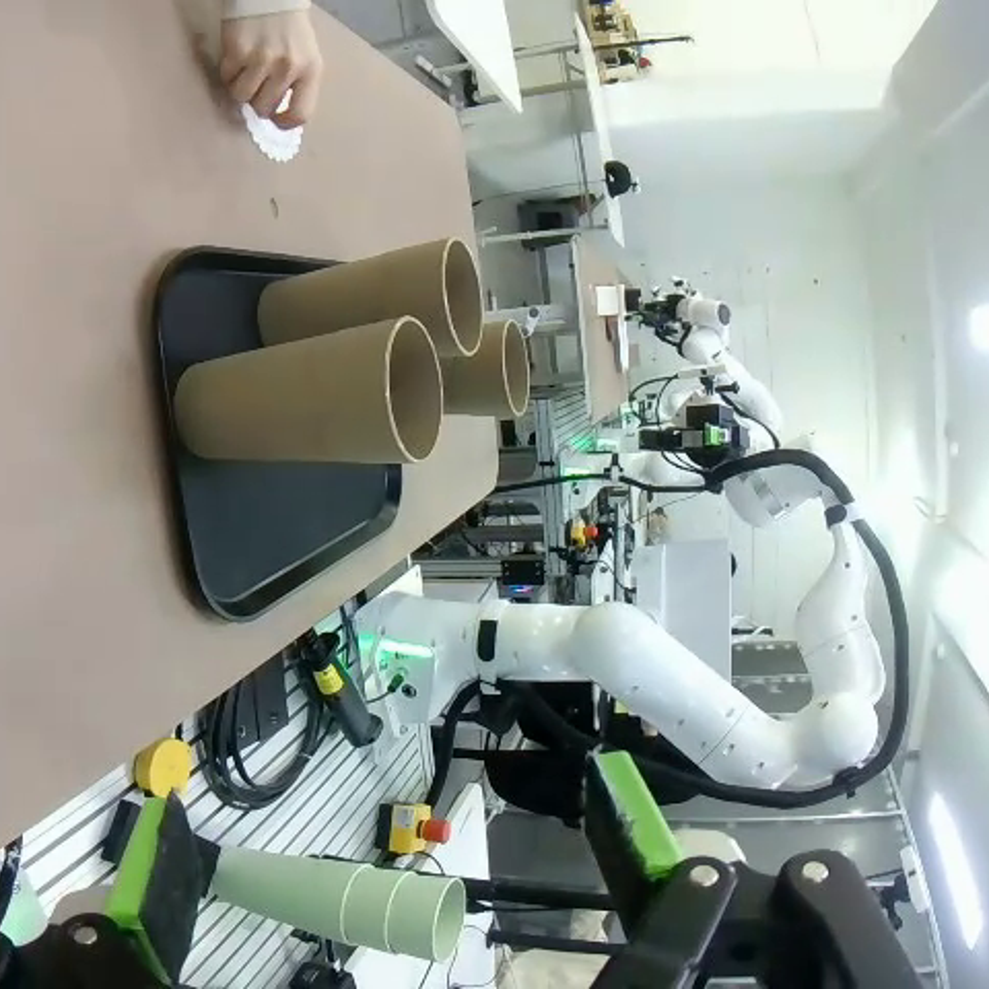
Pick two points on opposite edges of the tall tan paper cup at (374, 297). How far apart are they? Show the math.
Physical size ≈ 16.5 cm
Edge pixels: (260, 297), (481, 297)
Apparent size = 481 − 260 = 221 px
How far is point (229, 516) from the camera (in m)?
0.516
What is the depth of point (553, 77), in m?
3.503
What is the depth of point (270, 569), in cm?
56.5
